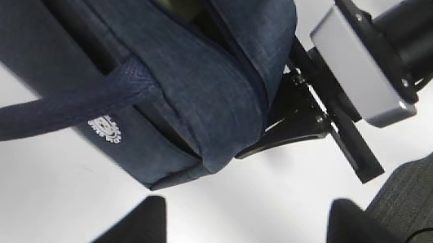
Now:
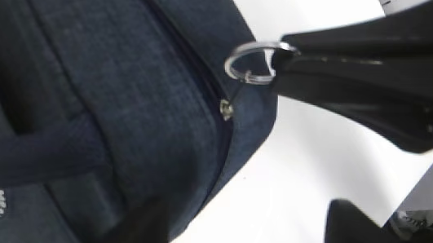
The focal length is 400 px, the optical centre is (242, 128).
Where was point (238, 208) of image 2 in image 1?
hidden
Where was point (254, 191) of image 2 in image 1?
hidden
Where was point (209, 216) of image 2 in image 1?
hidden
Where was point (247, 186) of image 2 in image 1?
hidden
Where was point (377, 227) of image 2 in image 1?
on the gripper
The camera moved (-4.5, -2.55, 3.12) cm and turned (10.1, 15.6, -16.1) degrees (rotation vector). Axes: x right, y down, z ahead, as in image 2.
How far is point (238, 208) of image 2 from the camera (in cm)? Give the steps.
In image 1: hidden, so can't triangulate
Depth by eye ≈ 41.2 cm
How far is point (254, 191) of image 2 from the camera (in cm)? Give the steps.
In image 1: hidden, so can't triangulate
Depth by eye ≈ 42.9 cm
